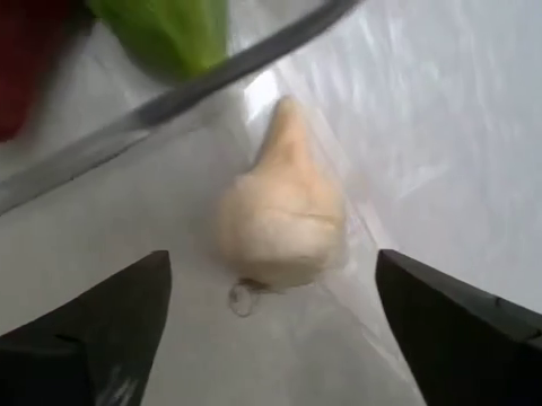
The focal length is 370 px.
How far away does the pale garlic-like bulb sit from the point where this was shot? [inches] Reply in plain English.
Answer:
The pale garlic-like bulb sits about 5.5 in away.
Please identify which of the surface at (272, 188) and the surface at (396, 359) is nearest the camera. Reply in plain English.
Answer:
The surface at (272, 188) sits closer.
